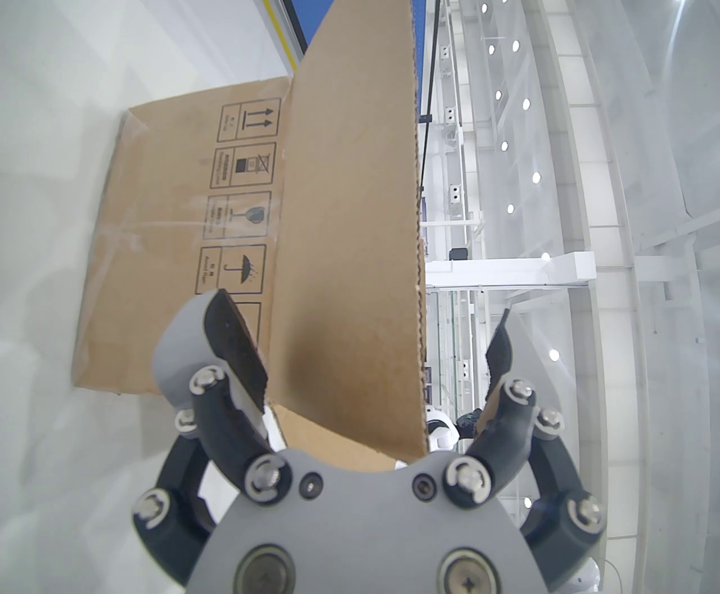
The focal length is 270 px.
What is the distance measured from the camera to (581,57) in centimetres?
385.6

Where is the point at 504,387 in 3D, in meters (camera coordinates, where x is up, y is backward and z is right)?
(-0.028, -0.081, 0.042)

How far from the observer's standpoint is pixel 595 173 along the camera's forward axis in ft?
12.205

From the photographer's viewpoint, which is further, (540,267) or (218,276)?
(540,267)

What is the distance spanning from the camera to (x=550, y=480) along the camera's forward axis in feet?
0.226

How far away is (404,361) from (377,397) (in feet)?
0.052

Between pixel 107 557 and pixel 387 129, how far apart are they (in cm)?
37.2

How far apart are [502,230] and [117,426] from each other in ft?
20.725

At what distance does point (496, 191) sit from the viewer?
5.618m

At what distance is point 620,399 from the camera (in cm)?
348.1

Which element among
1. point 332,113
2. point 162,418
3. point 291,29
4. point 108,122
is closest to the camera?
point 332,113

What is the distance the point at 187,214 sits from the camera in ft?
0.610

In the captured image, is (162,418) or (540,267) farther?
(540,267)

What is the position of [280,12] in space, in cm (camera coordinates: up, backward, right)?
(211.6, -185.1, -65.0)

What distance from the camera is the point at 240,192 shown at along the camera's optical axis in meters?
0.182

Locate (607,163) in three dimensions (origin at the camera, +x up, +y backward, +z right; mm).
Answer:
(1962, -3694, 3513)

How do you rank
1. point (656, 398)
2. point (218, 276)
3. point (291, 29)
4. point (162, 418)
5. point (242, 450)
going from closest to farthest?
point (242, 450)
point (218, 276)
point (162, 418)
point (291, 29)
point (656, 398)

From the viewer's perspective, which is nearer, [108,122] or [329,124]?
[329,124]

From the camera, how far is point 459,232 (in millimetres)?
5528

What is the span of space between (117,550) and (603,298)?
494.9 cm

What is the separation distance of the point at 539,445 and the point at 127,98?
14.68 inches

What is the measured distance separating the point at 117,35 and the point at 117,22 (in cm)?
1.2

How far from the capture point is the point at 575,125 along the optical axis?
380.4 cm
